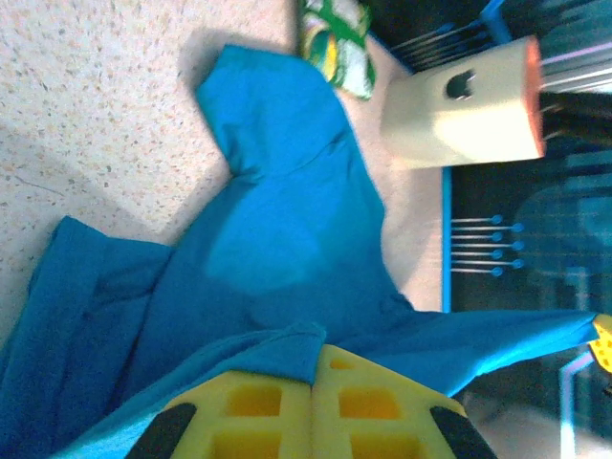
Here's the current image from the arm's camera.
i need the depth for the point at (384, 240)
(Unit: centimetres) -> 57.6cm
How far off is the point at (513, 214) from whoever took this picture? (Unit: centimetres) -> 76.0cm
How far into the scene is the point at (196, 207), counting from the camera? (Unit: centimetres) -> 32.0cm
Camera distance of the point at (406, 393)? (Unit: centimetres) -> 6.7cm
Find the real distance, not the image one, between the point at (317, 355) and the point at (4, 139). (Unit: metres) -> 0.241m
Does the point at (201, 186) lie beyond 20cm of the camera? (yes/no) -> yes
